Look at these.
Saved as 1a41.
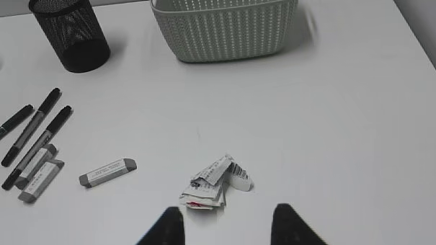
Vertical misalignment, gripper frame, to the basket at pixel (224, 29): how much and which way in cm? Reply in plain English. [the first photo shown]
Just 3.6 centimetres up.
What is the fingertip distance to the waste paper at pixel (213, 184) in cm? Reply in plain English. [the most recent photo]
Approximately 23.4 centimetres.
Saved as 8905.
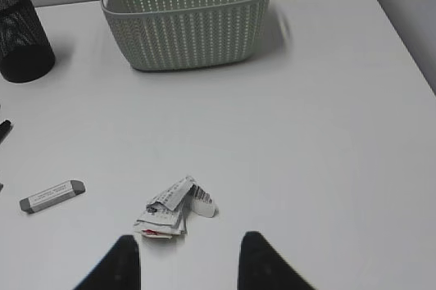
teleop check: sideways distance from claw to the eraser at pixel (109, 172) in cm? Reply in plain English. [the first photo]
Something like 12.7 centimetres to the left.
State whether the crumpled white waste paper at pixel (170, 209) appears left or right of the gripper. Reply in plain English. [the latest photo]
It's left for the crumpled white waste paper at pixel (170, 209).
